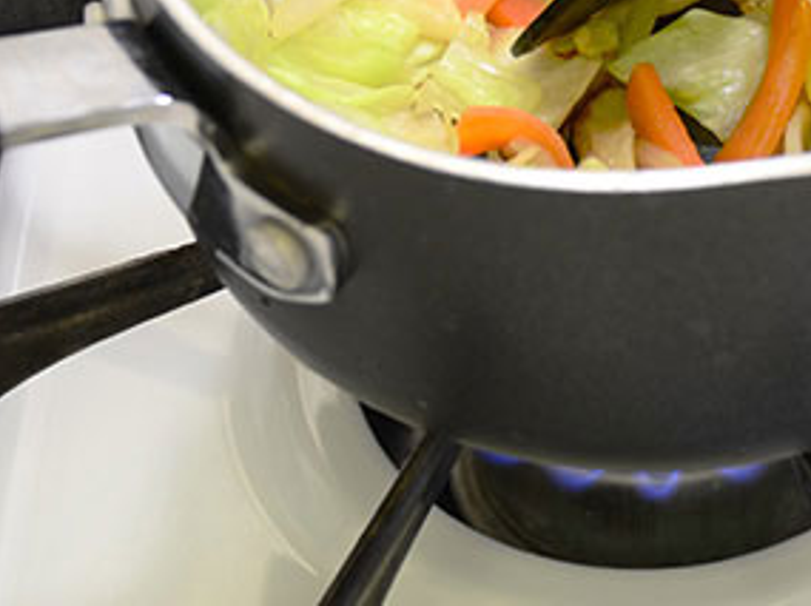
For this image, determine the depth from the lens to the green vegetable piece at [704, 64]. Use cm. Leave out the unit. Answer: 61.4
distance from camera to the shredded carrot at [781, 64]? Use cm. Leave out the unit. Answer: 60.1
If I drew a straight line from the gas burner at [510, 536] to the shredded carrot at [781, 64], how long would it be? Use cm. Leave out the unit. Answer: 9.8
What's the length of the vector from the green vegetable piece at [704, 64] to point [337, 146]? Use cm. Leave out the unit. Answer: 12.8
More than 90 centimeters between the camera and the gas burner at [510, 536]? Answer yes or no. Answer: No
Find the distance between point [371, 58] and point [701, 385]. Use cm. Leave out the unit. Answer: 12.1
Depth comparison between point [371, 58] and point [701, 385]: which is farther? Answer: point [371, 58]
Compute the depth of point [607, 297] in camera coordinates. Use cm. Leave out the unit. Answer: 50.7
